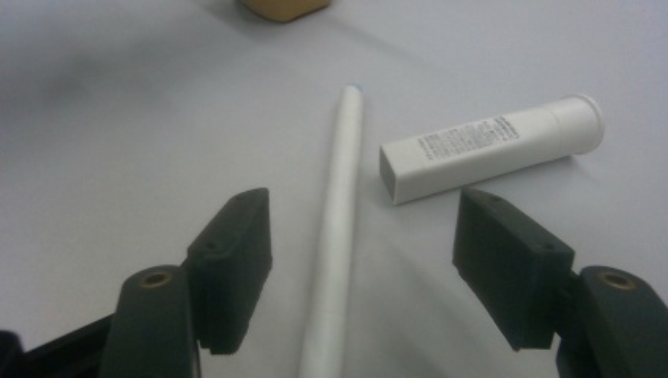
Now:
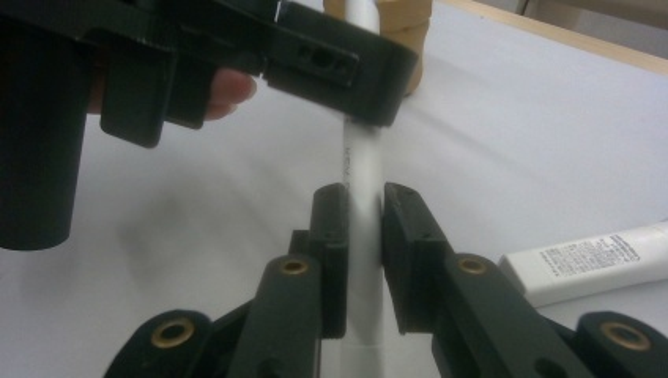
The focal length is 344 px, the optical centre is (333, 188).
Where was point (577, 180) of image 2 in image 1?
[489, 76]
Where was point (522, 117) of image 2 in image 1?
[444, 19]
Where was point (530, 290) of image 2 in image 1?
[399, 176]
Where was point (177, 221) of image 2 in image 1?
[56, 146]
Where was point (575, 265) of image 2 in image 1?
[452, 148]
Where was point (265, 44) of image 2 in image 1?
moved
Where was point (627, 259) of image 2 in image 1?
[506, 138]
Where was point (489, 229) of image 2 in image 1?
[385, 129]
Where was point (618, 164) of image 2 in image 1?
[535, 58]
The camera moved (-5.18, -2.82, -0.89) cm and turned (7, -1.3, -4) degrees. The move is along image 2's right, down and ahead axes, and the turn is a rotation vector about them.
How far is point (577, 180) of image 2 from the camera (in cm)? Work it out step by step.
Match in image 1: (489, 76)
Lens distortion: small
Corrected for the turn = (489, 76) rotated by (-7, 1.3, 4) degrees = (500, 131)
Shift in x = 500 - 577 = -77 px
Pixels from centre = 500 - 333 = 167 px
Depth = (focal length * move right - pixels from centre * move ahead) / shift = (344 * (-5.18) - 167 * (-0.89)) / (-77) = (-1781.92 - (-148.63)) / (-77) = -1633.29 / (-77) = 21.2 cm
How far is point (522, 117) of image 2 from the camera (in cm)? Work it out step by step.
Match in image 1: (444, 19)
Lens distortion: small
Corrected for the turn = (444, 19) rotated by (-7, 1.3, 4) degrees = (457, 75)
Shift in x = 457 - 522 = -65 px
Pixels from centre = 457 - 333 = 124 px
Depth = (focal length * move right - pixels from centre * move ahead) / shift = (344 * (-5.18) - 124 * (-0.89)) / (-65) = (-1781.92 - (-110.36)) / (-65) = -1671.56 / (-65) = 25.7 cm
